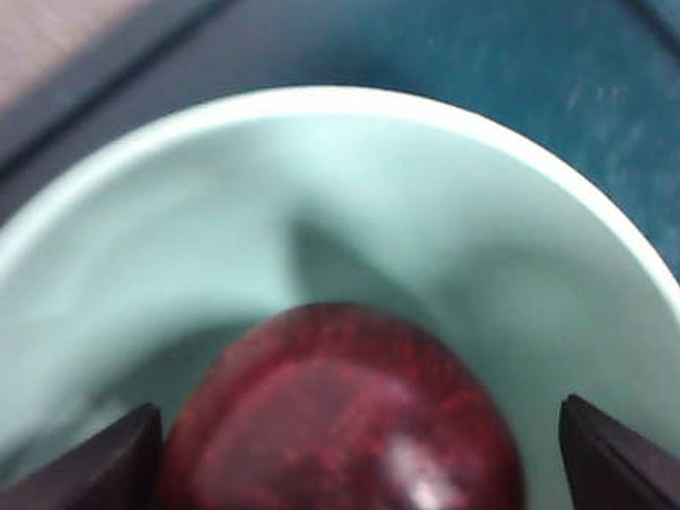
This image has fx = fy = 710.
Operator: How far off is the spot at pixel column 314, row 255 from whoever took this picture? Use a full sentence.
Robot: From where the picture was taken, the spot at pixel column 314, row 255 is about 154 millimeters away.
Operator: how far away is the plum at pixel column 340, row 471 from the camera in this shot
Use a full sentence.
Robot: Along the camera's viewing axis, the plum at pixel column 340, row 471 is 97 millimeters out.
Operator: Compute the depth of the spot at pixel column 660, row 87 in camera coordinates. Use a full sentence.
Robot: The z-distance from the camera to the spot at pixel column 660, row 87 is 178 millimeters.
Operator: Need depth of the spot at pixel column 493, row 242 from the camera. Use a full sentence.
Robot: The spot at pixel column 493, row 242 lies at roughly 133 millimeters from the camera.
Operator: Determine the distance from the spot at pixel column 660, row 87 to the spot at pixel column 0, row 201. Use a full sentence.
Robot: The vector from the spot at pixel column 660, row 87 to the spot at pixel column 0, row 201 has a length of 160 millimeters.
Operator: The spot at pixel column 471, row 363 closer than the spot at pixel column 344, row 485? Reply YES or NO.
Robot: NO.
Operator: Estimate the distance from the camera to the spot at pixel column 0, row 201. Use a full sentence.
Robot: The spot at pixel column 0, row 201 sits 162 millimeters from the camera.
